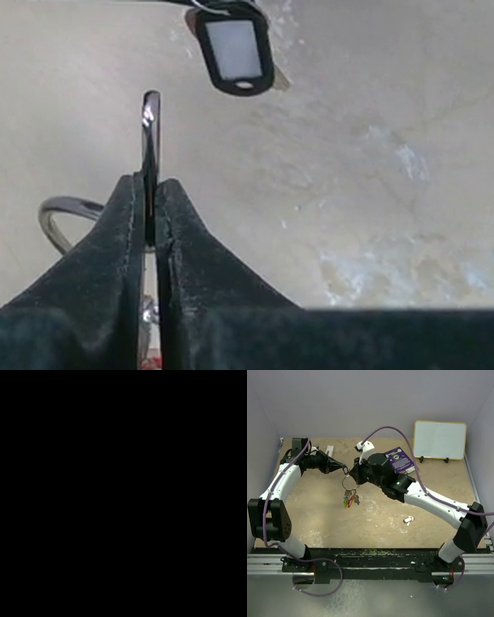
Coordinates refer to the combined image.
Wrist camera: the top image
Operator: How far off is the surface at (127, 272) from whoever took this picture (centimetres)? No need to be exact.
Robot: Maybe 9 cm.
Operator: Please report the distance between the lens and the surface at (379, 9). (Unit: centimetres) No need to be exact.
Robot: That's 43 cm.
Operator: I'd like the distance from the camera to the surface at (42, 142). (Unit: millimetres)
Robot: 446 mm from the camera.
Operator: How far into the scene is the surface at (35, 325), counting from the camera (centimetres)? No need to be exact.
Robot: Close to 3 cm.
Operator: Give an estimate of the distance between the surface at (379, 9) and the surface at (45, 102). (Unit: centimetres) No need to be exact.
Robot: 24 cm or so.
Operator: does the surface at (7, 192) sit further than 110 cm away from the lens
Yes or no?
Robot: no
